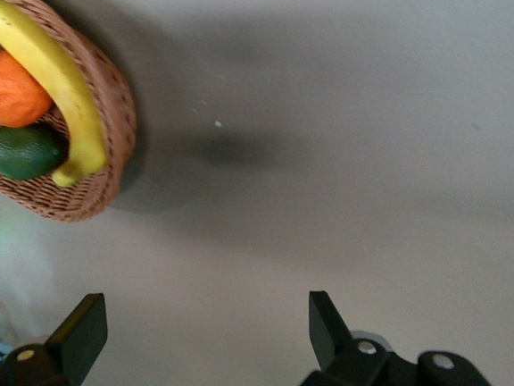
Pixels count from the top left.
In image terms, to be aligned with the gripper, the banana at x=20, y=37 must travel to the right.
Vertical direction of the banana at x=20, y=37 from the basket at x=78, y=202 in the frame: up
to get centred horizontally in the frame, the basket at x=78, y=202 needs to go right.
